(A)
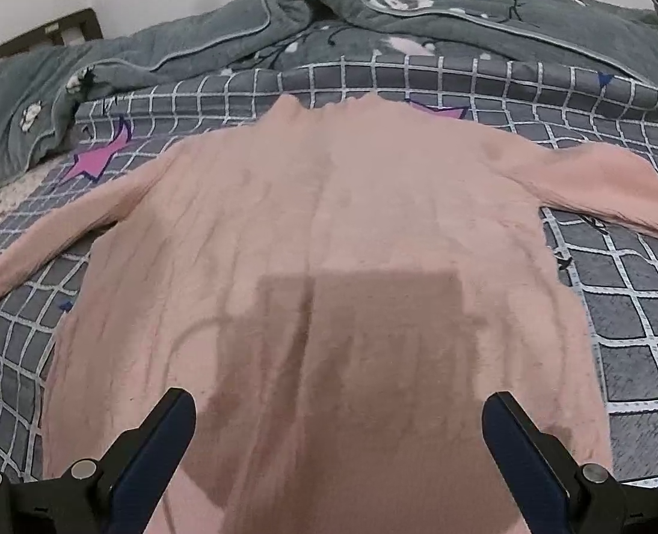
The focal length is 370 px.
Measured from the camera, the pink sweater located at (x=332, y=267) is 0.204 meters away.
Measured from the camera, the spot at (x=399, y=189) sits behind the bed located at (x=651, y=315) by 0.120 meters.
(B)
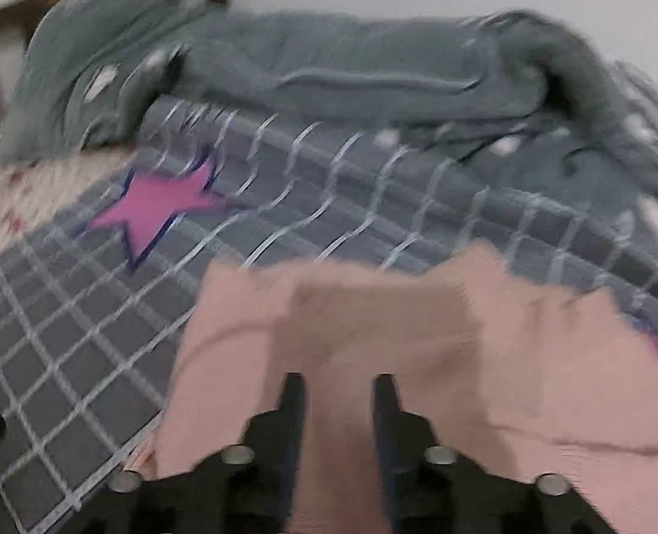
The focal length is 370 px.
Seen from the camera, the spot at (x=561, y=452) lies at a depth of 0.148 meters.
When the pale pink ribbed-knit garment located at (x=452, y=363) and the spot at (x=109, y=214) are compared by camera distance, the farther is the spot at (x=109, y=214).
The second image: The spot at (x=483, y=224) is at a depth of 0.284 meters.
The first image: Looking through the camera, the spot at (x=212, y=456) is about 0.144 meters away.
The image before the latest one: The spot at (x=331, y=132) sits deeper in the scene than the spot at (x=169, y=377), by 0.196 meters.
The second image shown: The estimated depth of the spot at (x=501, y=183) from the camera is 0.273 meters.
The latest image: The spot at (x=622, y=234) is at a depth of 0.225 meters.
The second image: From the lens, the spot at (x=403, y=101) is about 0.322 meters away.
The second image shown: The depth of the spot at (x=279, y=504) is 0.067 meters.
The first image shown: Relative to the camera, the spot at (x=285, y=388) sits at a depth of 0.157 meters.
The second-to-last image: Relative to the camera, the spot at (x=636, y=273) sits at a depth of 0.182 meters.
